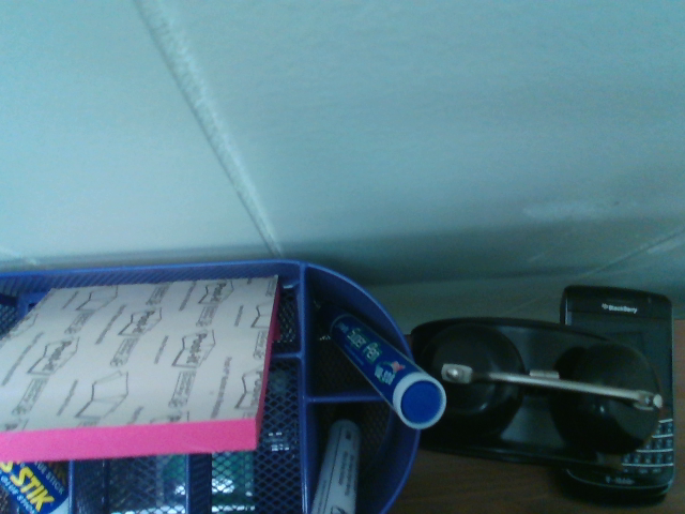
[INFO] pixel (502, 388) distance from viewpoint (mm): 268
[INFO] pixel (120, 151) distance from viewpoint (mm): 196
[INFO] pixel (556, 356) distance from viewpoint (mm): 289
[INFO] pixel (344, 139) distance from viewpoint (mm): 197
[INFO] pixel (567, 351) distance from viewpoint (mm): 290
